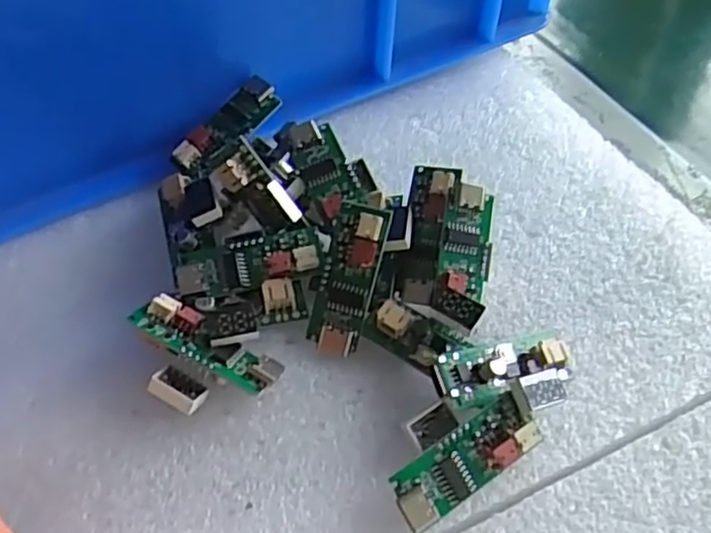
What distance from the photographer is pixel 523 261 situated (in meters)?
0.21

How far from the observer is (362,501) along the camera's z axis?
0.16 meters

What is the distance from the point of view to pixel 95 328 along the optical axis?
0.19 meters

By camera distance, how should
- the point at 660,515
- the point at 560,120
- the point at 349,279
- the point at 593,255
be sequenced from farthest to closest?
1. the point at 560,120
2. the point at 593,255
3. the point at 349,279
4. the point at 660,515

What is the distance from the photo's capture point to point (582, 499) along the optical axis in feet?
0.54

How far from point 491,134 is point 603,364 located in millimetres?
97

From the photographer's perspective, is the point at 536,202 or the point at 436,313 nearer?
the point at 436,313

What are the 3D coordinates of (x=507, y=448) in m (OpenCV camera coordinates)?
(0.035, 0.041, 0.163)

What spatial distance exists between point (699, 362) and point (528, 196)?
0.240ft

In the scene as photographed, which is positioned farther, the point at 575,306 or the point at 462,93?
the point at 462,93

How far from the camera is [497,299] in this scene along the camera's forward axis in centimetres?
20.3

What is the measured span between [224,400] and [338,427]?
2.9 cm

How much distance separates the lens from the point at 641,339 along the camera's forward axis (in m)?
0.20

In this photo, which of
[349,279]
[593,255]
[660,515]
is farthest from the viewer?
[593,255]

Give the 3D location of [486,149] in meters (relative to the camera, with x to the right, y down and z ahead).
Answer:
(0.045, -0.040, 0.246)

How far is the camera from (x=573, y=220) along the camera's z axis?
224mm

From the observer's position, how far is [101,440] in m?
0.17

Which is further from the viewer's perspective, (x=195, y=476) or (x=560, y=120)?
(x=560, y=120)

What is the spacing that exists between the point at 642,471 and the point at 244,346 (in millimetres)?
101

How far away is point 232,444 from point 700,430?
115 millimetres

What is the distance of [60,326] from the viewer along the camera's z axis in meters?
0.19

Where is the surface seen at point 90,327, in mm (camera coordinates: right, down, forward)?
(-72, 16, 194)

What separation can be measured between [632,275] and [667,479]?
0.211 feet
